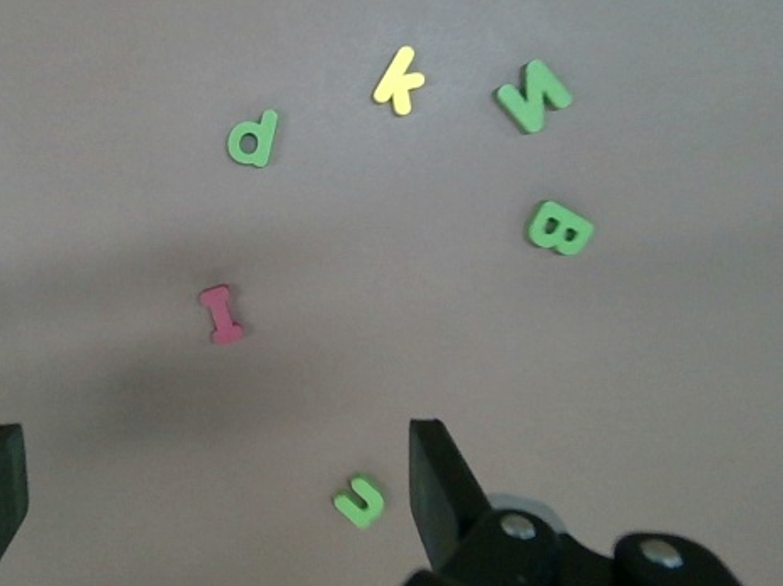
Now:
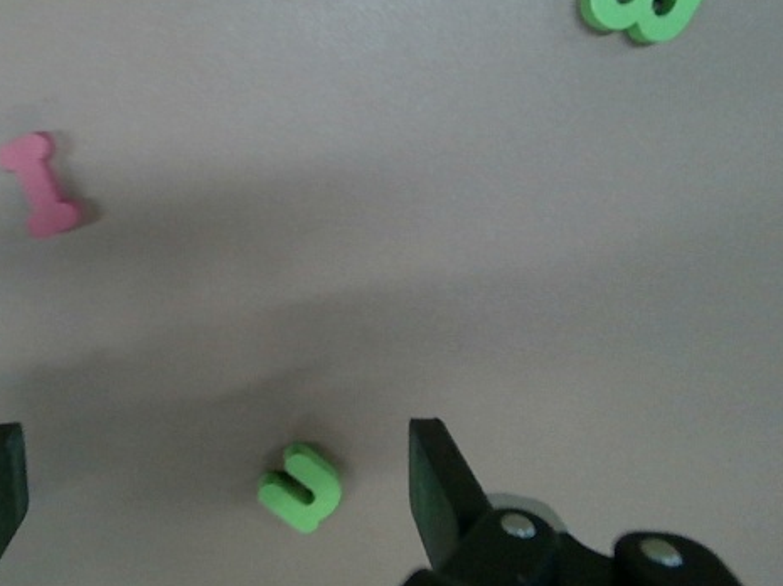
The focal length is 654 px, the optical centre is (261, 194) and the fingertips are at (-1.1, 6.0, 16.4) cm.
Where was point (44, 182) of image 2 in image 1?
[223, 312]
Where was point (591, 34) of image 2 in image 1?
[531, 247]
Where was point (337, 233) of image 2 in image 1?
[388, 348]
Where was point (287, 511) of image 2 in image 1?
[351, 513]
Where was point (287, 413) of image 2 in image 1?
[353, 453]
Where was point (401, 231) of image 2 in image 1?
[424, 349]
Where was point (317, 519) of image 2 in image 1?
[369, 519]
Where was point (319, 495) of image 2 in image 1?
[370, 504]
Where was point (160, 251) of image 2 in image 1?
[286, 354]
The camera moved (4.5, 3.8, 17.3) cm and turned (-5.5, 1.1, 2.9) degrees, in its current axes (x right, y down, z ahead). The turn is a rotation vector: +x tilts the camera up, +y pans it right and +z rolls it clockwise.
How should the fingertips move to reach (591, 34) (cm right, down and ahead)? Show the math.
Same point in image 1: (531, 247)
Lens distortion: small
Corrected for the turn = (531, 247) rotated by (5.5, -1.1, -2.9) degrees = (517, 171)
Parallax in y = 171 − 34 = 137 px
Pixels from centre = 171 − 194 = -23 px
Depth = (focal length × move down − pixels from centre × move ahead) / parallax = (654 × 3.8 − (-23) × 17.3) / 137 = (2485.2 − (-397.9)) / 137 = 2883.1 / 137 = 21.0 cm
Right of the camera ≈ 10.7 cm
Down from the camera ≈ -5.2 cm
From the fingertips = (right, down, depth) − fingertips = (10.7, -5.2, 21.0) − (-1.1, 6.0, 16.4) = (11.8, -11.2, 4.6) cm
Between the fingers? no
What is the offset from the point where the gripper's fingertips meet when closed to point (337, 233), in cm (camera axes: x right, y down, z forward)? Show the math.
Same point in image 1: (388, 348)
Lens distortion: too large to triangulate
Depth ≈ 21.7 cm
Right of the camera = (x − centre x) × depth / focal length = (337 − 261) × 21.7 / 654 = 2.5 cm
Down from the camera = (y − centre y) × depth / focal length = (233 − 194) × 21.7 / 654 = 1.3 cm
From the fingertips = (right, down, depth) − fingertips = (2.5, 1.3, 21.7) − (-1.1, 6.0, 16.4) = (3.6, -4.7, 5.3) cm
Between the fingers? no
